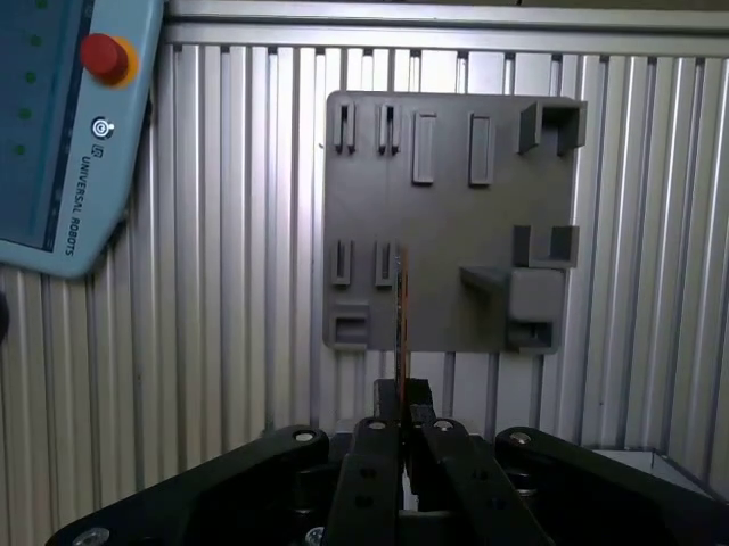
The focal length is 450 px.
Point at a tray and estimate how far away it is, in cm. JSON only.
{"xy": [456, 228], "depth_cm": 37.9}
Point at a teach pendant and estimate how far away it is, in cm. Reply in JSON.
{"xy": [57, 126], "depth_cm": 34.7}
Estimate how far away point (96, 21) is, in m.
0.332
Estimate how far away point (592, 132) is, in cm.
37.8
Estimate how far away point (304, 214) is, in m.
0.385
